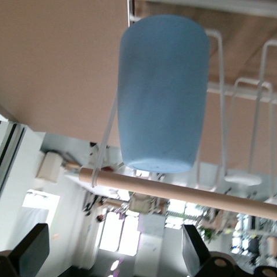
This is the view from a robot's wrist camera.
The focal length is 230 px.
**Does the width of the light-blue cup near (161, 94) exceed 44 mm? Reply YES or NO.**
YES.

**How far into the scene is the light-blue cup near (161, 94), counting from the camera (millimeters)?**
167 mm.

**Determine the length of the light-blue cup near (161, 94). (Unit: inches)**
4.8 in.

